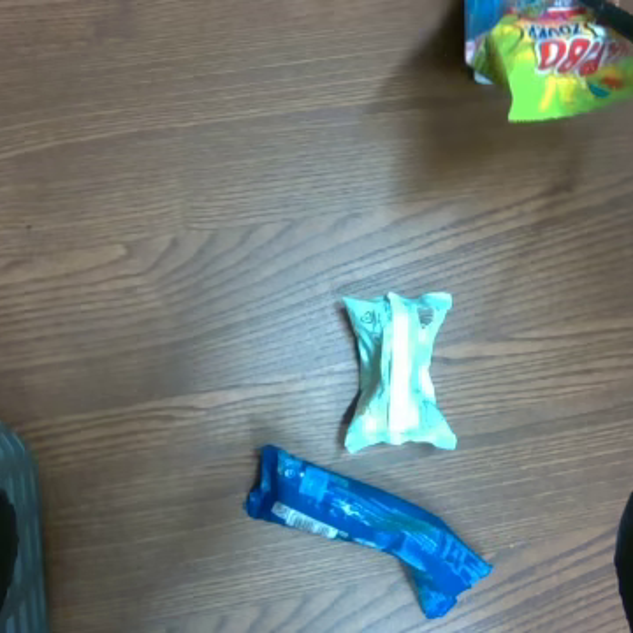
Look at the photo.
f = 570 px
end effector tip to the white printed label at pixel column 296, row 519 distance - 32.5cm
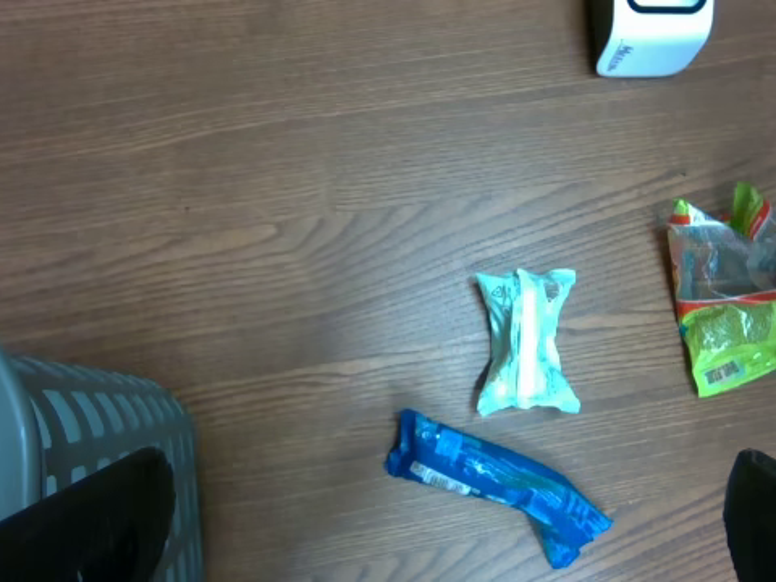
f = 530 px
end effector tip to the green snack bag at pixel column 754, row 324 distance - 44.2cm
